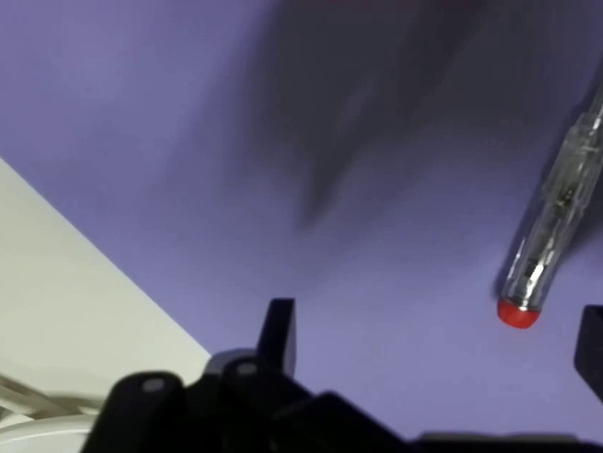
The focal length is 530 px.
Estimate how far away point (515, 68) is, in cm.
17.3
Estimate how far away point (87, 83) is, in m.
0.196
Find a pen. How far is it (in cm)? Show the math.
Location: (557, 213)
Edges: (553, 150), (602, 171)
Size in pixels = sqrt((602 - 553)^2 + (171 - 150)^2) = 53 px
Actual size: about 1.7 cm
Depth = focal length * actual size / size in pixels = 530 * 1.7 / 53 = 17.0 cm
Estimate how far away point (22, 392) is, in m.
0.265
